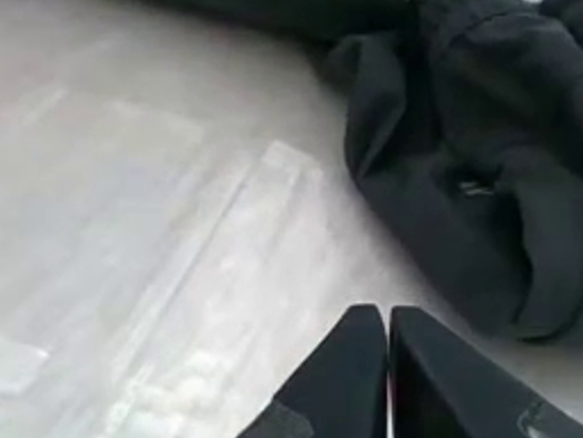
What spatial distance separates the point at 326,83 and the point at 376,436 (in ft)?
1.032

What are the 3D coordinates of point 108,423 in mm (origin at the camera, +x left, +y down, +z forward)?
(55, 62, 225)

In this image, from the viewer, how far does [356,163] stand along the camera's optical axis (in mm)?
309

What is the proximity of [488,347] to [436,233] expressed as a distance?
46 millimetres

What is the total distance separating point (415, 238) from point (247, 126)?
0.102 m

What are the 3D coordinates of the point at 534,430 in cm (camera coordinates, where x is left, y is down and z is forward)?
(-2.2, 1.9, 6.7)

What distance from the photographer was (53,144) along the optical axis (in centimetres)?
31.1

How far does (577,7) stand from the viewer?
0.947ft

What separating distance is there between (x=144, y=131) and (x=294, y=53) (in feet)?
0.330

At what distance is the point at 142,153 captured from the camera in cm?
31.5

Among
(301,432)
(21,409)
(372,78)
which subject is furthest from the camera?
(372,78)

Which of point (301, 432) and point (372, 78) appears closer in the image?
point (301, 432)

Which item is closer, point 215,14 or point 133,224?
point 133,224

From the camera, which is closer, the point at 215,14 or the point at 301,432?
the point at 301,432

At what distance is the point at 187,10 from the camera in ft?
1.305

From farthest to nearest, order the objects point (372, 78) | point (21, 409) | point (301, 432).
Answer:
1. point (372, 78)
2. point (21, 409)
3. point (301, 432)

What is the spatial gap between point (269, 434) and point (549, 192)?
21.0 cm

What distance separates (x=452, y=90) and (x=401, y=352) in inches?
8.58

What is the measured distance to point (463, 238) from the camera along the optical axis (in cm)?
26.6

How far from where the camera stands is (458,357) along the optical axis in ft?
0.281

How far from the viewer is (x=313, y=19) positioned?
1.146 ft

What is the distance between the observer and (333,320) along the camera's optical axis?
26.6 cm

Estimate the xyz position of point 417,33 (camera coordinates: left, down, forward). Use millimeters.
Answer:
(-55, -80, 315)
